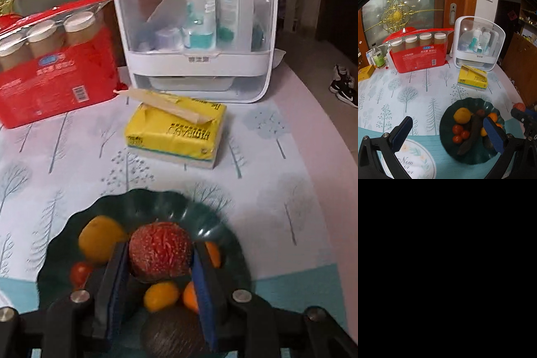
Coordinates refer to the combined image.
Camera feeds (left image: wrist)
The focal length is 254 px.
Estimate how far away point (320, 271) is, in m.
0.248
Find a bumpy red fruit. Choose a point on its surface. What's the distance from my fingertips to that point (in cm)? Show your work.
Where the fingertips would meet: at (161, 252), depth ≈ 12.9 cm
Bumpy red fruit: at (159, 254), depth ≈ 10.6 cm
Ahead = object depth - fingertip depth = 10.6 - 12.9 = -2.3 cm
Right of the fingertips ≈ -0.1 cm
Down from the fingertips ≈ -0.5 cm
Straight-line distance = √(ahead² + right² + down²) = √((-2.3)² + (-0.1)² + (-0.5)²) = 2.4 cm
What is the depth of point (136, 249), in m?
0.110
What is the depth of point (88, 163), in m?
0.392
